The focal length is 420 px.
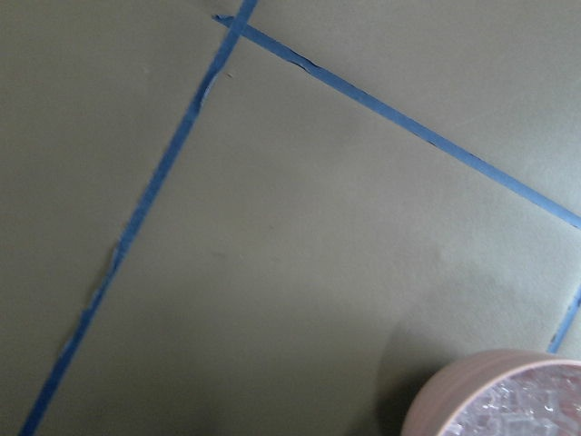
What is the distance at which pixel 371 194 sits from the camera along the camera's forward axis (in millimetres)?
364

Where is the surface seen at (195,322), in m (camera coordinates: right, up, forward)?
(-0.080, -0.088, 0.349)

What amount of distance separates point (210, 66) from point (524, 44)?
28.0 centimetres

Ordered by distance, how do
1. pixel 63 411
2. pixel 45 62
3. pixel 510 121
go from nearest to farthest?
pixel 45 62, pixel 63 411, pixel 510 121

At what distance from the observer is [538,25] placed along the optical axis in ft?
1.237

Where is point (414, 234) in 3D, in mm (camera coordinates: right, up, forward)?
(110, -16, 375)

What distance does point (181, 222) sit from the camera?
33.8 centimetres

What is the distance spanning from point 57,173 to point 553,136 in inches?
16.91

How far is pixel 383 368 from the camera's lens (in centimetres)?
38.3

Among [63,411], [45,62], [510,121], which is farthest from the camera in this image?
[510,121]

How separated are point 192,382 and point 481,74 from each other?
36.6 cm

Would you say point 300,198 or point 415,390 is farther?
point 415,390

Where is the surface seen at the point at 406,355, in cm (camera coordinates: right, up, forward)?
(10.5, -12.8, 38.5)

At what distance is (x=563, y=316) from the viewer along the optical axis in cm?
41.1

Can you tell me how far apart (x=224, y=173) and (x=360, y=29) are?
16.5cm

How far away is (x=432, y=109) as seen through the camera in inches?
14.43

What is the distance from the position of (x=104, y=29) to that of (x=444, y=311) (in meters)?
0.369

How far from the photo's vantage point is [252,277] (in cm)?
35.3

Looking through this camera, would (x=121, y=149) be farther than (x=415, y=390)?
No

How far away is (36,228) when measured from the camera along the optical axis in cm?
32.0

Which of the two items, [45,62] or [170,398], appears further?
[170,398]

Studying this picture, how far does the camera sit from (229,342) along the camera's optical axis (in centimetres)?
35.6

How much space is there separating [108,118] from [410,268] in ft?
0.923
